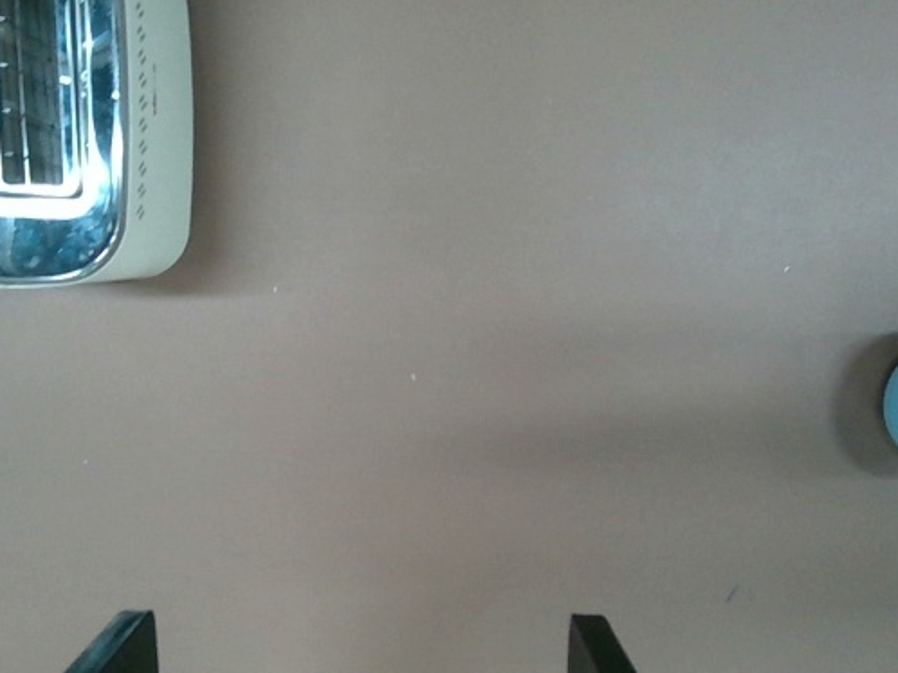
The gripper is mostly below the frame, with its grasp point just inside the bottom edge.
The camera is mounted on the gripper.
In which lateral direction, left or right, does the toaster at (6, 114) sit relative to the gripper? left
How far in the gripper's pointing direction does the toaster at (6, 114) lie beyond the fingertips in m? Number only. 0.27
